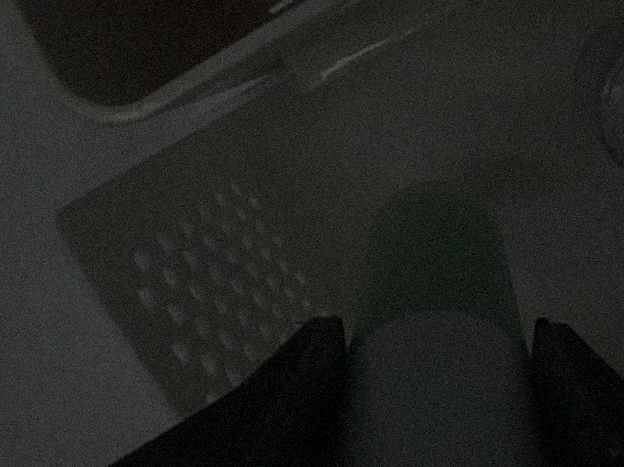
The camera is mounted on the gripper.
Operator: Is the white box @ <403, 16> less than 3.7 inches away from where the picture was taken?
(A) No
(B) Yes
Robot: (A)
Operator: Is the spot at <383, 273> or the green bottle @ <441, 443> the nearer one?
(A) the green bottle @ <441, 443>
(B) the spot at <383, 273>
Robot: (A)
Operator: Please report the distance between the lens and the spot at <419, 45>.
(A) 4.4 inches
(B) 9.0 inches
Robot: (B)
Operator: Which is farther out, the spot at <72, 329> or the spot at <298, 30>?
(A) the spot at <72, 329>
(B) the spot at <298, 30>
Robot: (A)
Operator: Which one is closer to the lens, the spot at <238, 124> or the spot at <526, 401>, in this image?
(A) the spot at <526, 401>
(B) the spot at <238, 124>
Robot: (A)
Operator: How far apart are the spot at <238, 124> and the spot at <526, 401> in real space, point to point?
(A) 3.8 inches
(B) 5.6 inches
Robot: (B)
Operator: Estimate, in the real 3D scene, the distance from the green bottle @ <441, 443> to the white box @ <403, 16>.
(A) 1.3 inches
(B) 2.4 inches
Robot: (B)
